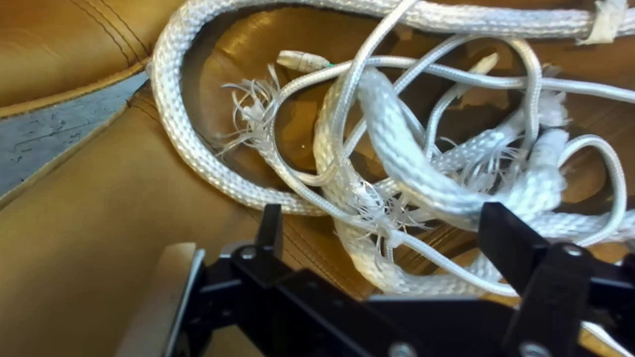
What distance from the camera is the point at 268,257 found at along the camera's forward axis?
113 mm

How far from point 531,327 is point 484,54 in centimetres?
18.0

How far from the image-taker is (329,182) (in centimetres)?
22.6

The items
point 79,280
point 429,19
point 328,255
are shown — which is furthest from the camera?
point 328,255

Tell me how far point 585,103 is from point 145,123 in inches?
9.94

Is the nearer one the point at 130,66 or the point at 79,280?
the point at 79,280

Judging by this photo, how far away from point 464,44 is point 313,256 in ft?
0.55

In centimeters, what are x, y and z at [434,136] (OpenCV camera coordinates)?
(7.3, -2.7, 22.6)

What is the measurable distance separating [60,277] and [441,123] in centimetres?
21.2

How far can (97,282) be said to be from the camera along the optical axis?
0.15 meters

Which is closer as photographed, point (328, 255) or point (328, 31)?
point (328, 31)

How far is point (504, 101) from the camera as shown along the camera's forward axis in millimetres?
220

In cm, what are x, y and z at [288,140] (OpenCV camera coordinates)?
(-1.9, -2.6, 23.8)

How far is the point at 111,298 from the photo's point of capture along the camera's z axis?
0.504ft

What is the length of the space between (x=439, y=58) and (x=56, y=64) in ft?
0.66

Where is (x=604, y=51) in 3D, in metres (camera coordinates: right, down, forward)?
(0.160, -0.071, 0.203)

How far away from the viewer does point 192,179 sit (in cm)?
20.6

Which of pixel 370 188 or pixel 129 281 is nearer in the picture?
pixel 129 281

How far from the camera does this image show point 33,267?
13.9 cm

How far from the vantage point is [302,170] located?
0.24 metres

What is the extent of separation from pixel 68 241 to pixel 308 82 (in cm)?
14.7

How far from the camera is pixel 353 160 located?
23.8 cm

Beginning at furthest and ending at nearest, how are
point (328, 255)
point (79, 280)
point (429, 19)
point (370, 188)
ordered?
point (328, 255)
point (370, 188)
point (429, 19)
point (79, 280)
